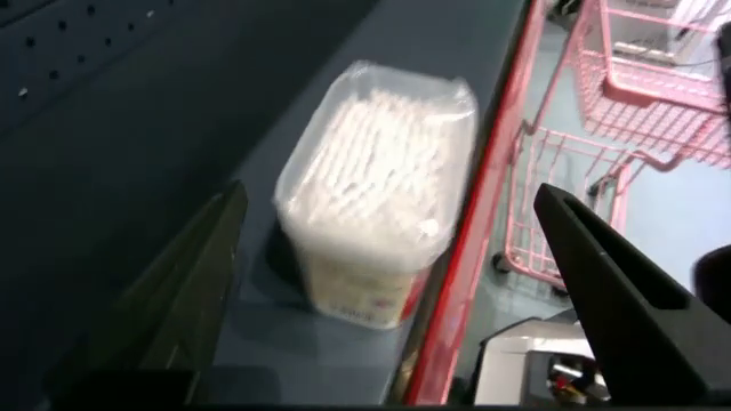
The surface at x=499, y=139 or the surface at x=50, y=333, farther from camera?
the surface at x=499, y=139

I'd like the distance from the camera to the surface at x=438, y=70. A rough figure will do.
around 30 cm

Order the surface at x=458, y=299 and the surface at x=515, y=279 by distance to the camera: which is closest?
the surface at x=458, y=299

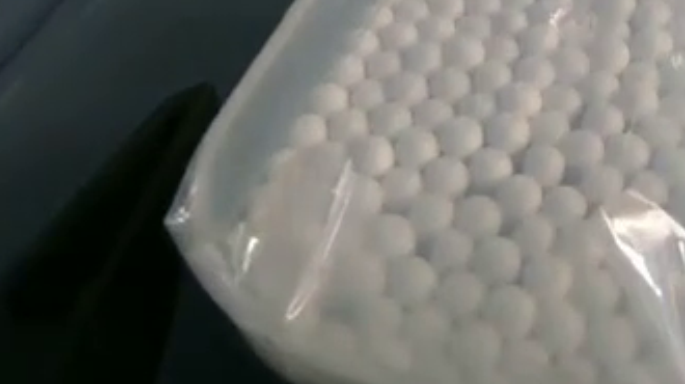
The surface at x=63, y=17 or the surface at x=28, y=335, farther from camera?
the surface at x=63, y=17

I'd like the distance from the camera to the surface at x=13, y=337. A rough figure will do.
around 8 cm

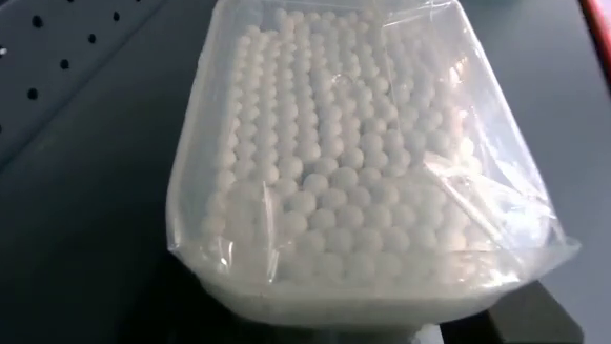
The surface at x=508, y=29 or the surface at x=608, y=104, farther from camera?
the surface at x=508, y=29

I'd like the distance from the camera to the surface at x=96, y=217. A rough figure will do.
around 15 cm

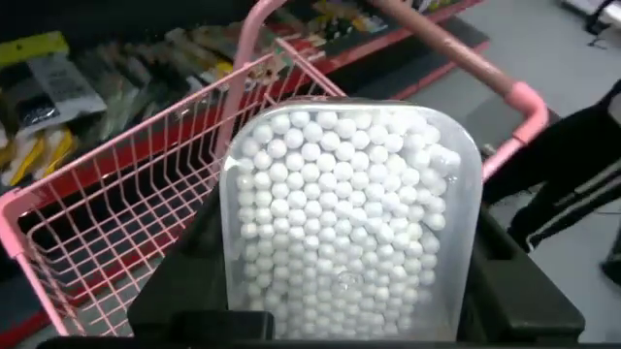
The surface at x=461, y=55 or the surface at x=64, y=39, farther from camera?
the surface at x=64, y=39

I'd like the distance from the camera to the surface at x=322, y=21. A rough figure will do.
around 104 cm

